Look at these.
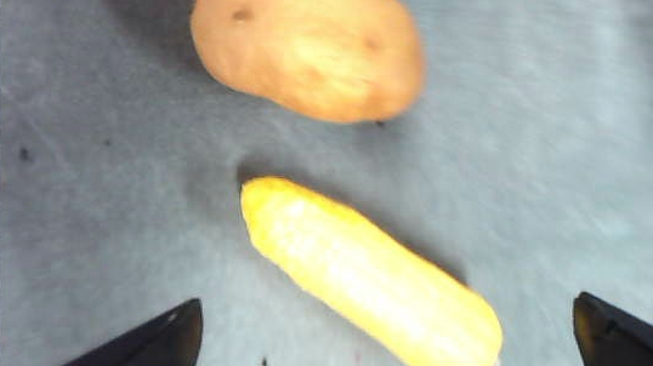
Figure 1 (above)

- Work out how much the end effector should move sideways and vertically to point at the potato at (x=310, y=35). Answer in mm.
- Left by 29mm, up by 58mm
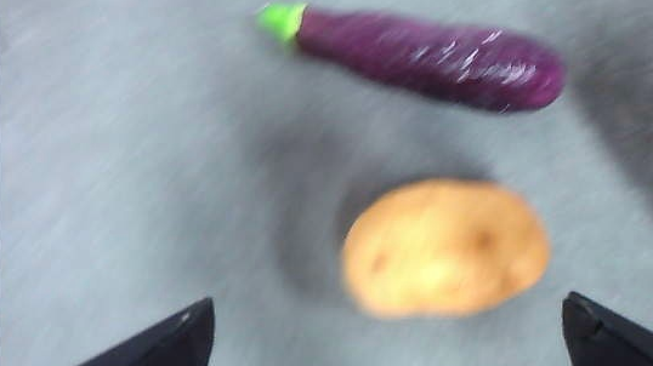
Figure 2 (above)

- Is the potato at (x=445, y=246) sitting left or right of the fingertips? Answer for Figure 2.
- Right
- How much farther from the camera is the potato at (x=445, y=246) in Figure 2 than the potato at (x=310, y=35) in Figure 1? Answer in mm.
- 35mm
